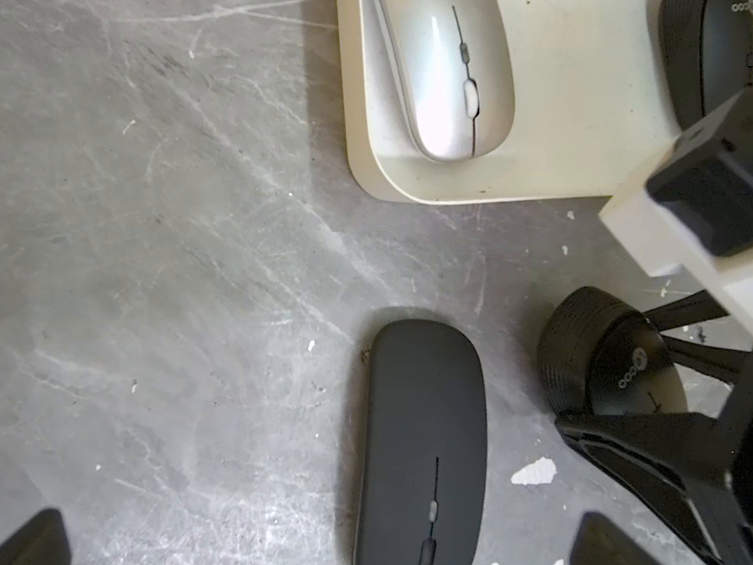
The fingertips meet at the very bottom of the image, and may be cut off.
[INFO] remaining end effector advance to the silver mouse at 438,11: 18.3cm
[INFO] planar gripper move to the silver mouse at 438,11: Right: 5.7cm, up: 7.5cm
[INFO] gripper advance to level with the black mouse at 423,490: 8.2cm
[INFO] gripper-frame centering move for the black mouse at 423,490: Right: 4.6cm, down: 8.5cm
